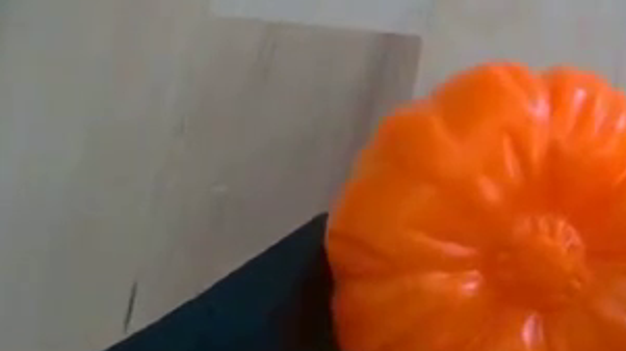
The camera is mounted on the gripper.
the point at (165,250) distance to camera:
12.5 centimeters
sensor-to-point at (471,152) distance:
8.2 centimeters
line length the point at (165,250) to the point at (439,285):
5.9 centimeters
depth to the point at (550,239):
7.9 centimeters
extra camera distance the point at (288,52) compared to the point at (460,206):
4.3 centimeters
the point at (439,285) range from camera:
8.2 centimeters
the point at (337,214) distance to camera:
9.0 centimeters
